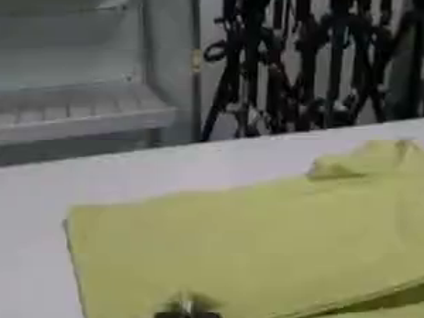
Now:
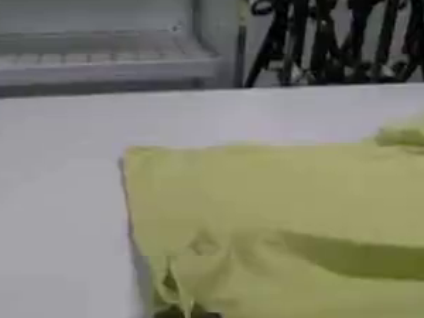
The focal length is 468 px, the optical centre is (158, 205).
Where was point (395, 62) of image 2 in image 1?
[345, 97]
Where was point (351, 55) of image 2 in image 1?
[303, 94]
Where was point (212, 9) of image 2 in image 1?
[165, 59]
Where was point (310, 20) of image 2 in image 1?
[261, 63]
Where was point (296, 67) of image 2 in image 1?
[252, 108]
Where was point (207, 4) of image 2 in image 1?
[159, 55]
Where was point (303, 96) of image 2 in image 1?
[264, 147]
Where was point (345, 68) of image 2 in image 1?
[299, 106]
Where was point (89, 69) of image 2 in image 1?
[45, 128]
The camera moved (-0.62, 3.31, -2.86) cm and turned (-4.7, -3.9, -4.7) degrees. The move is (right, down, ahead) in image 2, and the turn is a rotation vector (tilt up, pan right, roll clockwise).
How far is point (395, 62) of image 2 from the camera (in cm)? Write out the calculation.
Same point in image 1: (345, 97)
Lens distortion: small
Without the rotation = (345, 97) rotated by (4.7, 3.9, 4.7) degrees = (398, 70)
Disparity in y = 70 - 62 = 8 px, too small to triangulate
Estimated depth ≈ 140.3 cm
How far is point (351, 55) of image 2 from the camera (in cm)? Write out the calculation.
Same point in image 1: (303, 94)
Lens distortion: small
Without the rotation = (303, 94) rotated by (4.7, 3.9, 4.7) degrees = (353, 64)
Disparity in y = 64 - 55 = 9 px, too small to triangulate
Estimated depth ≈ 124.6 cm
